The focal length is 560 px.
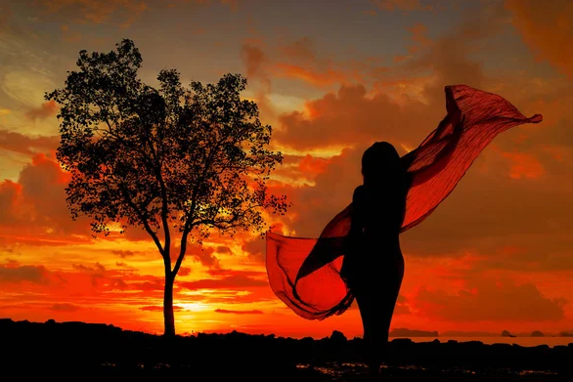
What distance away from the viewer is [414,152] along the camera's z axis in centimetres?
955

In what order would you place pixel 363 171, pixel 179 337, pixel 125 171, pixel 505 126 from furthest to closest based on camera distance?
pixel 125 171 → pixel 179 337 → pixel 505 126 → pixel 363 171

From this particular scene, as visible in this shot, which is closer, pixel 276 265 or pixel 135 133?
pixel 276 265

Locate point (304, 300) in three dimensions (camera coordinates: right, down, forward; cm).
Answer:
(34, 206, 1059)

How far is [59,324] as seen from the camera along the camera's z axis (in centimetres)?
2188

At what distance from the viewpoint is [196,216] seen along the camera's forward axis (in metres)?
30.6

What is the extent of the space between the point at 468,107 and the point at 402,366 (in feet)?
23.6

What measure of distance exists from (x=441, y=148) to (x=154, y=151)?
23.1 metres

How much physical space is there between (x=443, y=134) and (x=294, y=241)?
3.31m

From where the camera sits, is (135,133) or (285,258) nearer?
(285,258)

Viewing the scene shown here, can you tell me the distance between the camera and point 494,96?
10.1 meters

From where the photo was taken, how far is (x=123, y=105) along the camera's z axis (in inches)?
1206

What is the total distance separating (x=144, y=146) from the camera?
30.6 metres

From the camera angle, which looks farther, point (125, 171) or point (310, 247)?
point (125, 171)

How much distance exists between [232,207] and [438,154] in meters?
22.3

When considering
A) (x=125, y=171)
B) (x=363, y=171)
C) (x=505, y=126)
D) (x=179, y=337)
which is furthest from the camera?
(x=125, y=171)

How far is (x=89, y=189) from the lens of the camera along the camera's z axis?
1182 inches

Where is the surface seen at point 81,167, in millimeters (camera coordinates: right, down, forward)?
(-10771, -1234, 29693)

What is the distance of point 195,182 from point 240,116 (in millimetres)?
4545

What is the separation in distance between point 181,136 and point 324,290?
857 inches

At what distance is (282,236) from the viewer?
10743 mm

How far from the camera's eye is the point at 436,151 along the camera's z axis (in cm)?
962

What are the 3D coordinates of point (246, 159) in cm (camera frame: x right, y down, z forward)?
(-222, -175, 3162)
